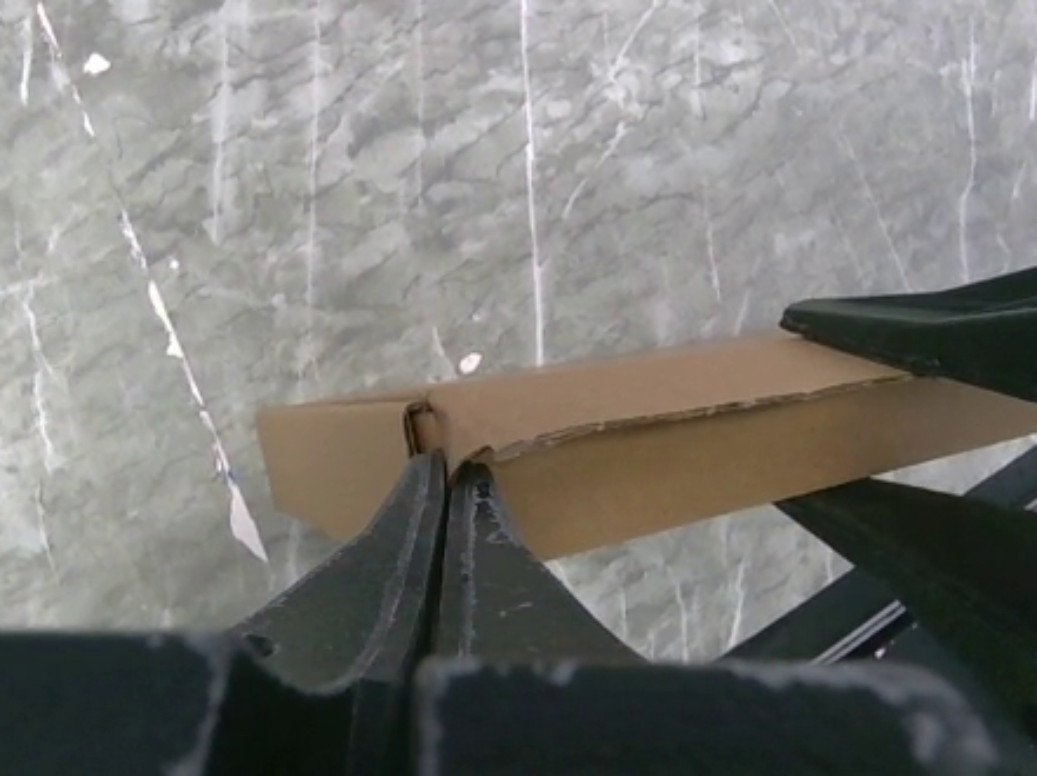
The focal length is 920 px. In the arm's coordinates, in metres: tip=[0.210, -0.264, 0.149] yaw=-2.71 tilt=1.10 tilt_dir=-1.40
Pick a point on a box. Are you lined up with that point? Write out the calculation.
Box: at (605, 452)
Where the gripper would land if lowered vertically: (328, 488)
Offset right in the image ≈ 0.029 m
Offset up in the image ≈ 0.005 m
Image right, in the arm's axes = (cos(yaw), sin(yaw)) = (cos(-2.71), sin(-2.71)) = (-0.908, -0.418)
Image up, in the arm's axes = (-sin(yaw), cos(yaw)) = (0.418, -0.908)
Move = offset right × image right + offset up × image up = 0.029 × (-0.908, -0.418) + 0.005 × (0.418, -0.908) = (-0.024, -0.017) m
Goal = tip + move = (0.210, -0.264) + (-0.024, -0.017) = (0.186, -0.281) m
Length of the move = √((-0.024)² + (-0.017)²) = 0.029 m
Lined up (within 0.02 m)? 0.029 ≥ 0.02, so no
